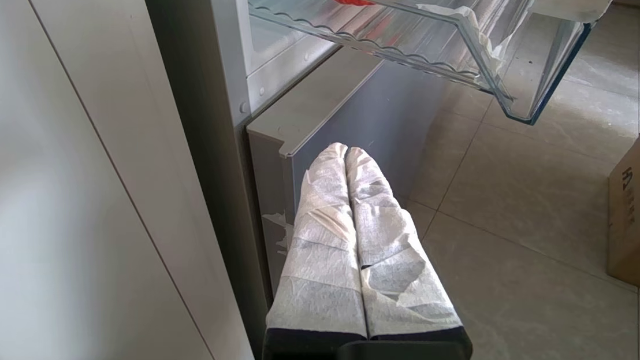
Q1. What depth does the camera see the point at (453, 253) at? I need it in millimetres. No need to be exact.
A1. 1172mm.

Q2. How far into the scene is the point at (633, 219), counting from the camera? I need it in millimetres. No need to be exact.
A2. 1099mm.

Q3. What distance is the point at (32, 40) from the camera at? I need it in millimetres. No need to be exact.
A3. 188mm.

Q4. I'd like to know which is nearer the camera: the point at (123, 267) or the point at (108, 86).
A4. The point at (108, 86).

